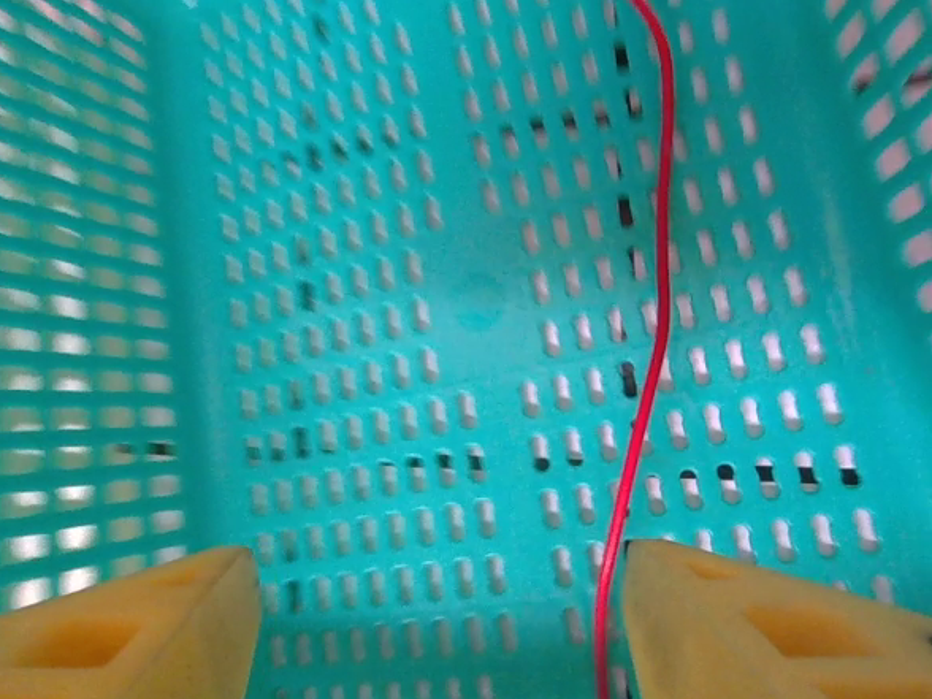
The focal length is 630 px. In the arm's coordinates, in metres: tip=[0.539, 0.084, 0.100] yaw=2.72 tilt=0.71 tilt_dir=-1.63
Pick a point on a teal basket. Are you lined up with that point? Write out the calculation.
Teal basket: pixel (397, 276)
Where the gripper would land if lowered vertically: (527, 527)
Gap right in the image ≈ -0.035 m
Gap up in the image ≈ 0.074 m
Image right, in the arm's axes = (cos(yaw), sin(yaw)) = (cos(2.72), sin(2.72)) = (-0.912, 0.409)
Image up, in the arm's axes = (-sin(yaw), cos(yaw)) = (-0.409, -0.912)
Move = gap right * image right + gap up * image up = -0.035 * (-0.912, 0.409) + 0.074 * (-0.409, -0.912) = (0.002, -0.082) m
Goal = tip + move = (0.539, 0.084) + (0.002, -0.082) = (0.541, 0.002) m
Length of the move = sqrt(0.002^2 + (-0.082)^2) = 0.082 m
Lined up (within 0.02 m)? 0.082 >= 0.02, so no
